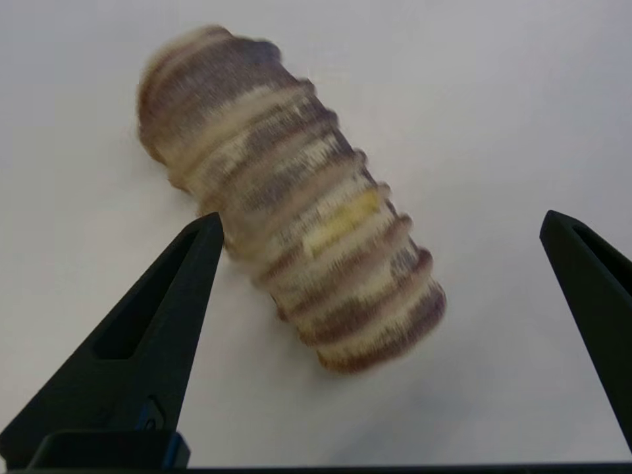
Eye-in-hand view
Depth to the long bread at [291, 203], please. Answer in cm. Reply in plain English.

14.1 cm.

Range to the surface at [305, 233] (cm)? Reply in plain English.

Close to 14.2 cm.

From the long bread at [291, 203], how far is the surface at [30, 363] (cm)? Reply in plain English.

It's about 12.4 cm.

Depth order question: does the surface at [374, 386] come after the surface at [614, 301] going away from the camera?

yes

